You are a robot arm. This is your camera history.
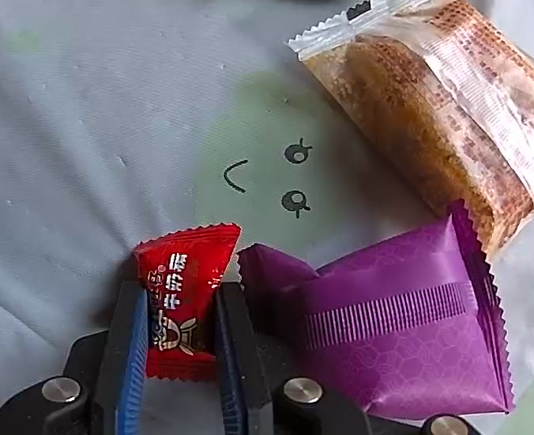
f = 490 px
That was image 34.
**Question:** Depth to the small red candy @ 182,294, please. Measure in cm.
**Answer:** About 11.6 cm.

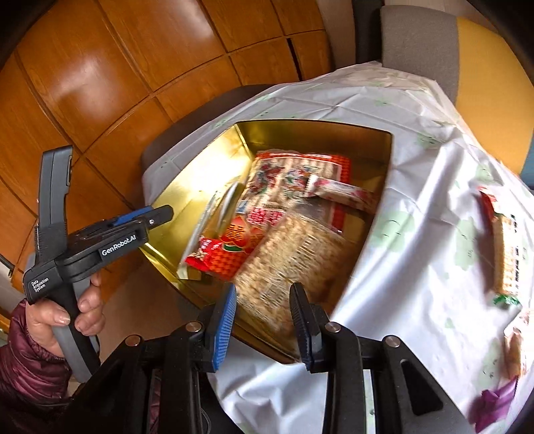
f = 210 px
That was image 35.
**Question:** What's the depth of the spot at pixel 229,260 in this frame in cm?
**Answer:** About 21.9 cm.

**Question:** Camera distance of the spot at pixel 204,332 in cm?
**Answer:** The spot at pixel 204,332 sits about 7.6 cm away.

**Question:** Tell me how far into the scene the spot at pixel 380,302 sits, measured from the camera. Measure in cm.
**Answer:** Depth: 15.6 cm.

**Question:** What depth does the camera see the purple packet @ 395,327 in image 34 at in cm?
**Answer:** Its depth is about 10.0 cm.

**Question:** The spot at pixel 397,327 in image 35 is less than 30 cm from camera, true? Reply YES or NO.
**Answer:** YES

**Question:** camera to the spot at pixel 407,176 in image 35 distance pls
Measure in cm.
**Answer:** The spot at pixel 407,176 in image 35 sits about 20.9 cm away.

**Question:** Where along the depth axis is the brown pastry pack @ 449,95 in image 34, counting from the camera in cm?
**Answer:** That's 12.7 cm.

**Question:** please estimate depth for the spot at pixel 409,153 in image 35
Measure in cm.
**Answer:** It's roughly 22.9 cm from the lens.

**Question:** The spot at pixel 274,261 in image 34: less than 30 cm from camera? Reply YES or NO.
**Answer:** YES

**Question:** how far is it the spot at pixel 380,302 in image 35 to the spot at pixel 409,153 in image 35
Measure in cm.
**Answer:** Around 22.5 cm, point to point.

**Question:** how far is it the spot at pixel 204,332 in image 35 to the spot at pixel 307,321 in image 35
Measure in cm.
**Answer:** About 4.4 cm.

